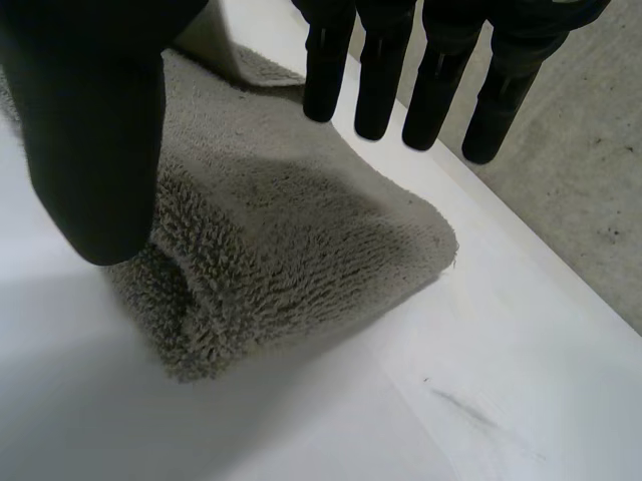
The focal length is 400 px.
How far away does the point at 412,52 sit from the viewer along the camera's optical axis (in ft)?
2.411

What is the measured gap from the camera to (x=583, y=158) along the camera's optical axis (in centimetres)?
57.6

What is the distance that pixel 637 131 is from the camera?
21.03 inches

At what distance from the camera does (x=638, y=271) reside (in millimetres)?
543

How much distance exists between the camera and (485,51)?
25.73 inches

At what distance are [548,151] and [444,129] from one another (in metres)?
0.171

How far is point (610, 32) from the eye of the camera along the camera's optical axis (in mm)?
547

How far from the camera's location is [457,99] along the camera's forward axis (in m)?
0.685

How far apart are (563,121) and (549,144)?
37 millimetres

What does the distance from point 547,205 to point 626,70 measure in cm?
20.6

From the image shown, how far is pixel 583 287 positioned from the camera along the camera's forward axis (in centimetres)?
54.7

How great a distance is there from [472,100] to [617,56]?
0.652 ft

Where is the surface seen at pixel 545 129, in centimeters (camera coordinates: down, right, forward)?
(-16.6, 35.1, 60.5)

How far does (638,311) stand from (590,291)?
6.7 centimetres

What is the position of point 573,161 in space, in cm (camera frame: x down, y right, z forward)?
(-11.3, 38.1, 58.4)

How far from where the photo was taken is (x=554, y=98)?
1.951ft

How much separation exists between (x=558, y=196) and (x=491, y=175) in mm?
107

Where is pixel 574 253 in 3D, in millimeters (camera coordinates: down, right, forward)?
(24, 387, 590)
